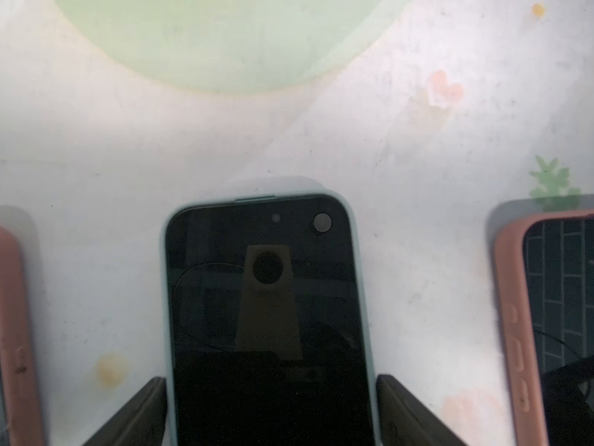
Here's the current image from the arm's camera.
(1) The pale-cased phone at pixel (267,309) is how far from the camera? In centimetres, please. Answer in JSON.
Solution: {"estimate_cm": 9.1}
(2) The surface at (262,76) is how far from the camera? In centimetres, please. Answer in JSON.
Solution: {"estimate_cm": 11.0}
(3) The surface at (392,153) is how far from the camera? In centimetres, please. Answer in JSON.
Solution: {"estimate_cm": 11.3}
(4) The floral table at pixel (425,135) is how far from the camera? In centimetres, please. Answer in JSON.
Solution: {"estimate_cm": 11.6}
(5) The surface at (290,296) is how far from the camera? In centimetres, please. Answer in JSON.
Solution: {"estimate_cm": 9.3}
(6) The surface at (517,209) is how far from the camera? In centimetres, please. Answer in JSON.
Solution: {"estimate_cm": 11.7}
